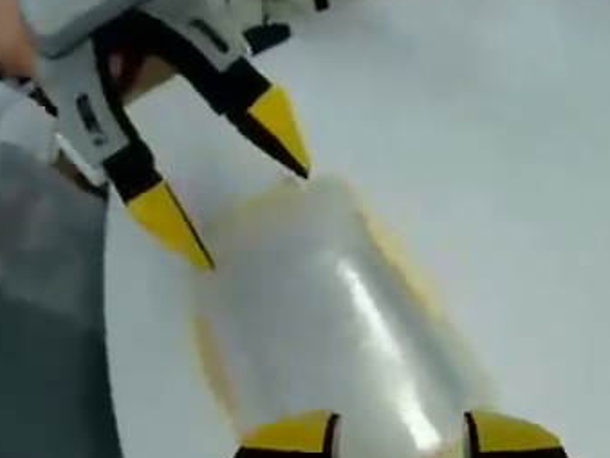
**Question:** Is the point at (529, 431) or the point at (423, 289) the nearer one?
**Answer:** the point at (529, 431)

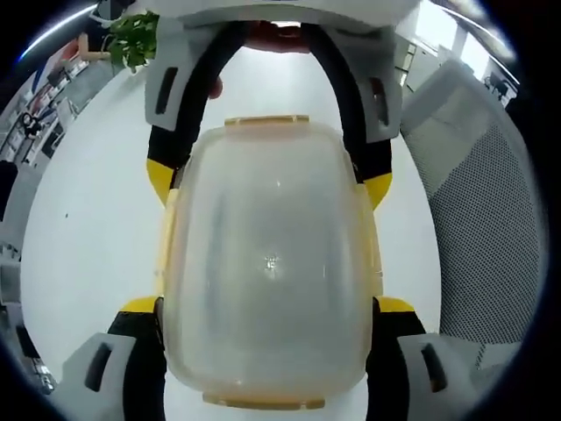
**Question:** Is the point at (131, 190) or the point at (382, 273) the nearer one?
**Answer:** the point at (382, 273)

